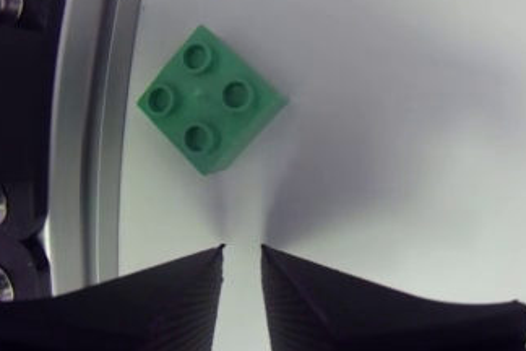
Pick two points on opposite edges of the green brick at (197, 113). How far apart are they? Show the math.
Physical size ≈ 3.2 cm
Edges: (171, 142), (244, 61)
Size in the image = √((244 - 171)² + (142 - 61)²) = 109 px
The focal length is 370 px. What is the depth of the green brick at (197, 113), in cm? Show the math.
Distance from the camera = focal length · physical size / size in the image = 370 · 3.2 / 109 = 10.9 cm
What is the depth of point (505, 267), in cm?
10.0
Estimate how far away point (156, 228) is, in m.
0.13
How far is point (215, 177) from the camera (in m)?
0.12
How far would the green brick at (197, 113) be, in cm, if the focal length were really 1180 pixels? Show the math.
Distance from the camera = focal length · physical size / size in the image = 1180 · 3.2 / 109 = 34.6 cm
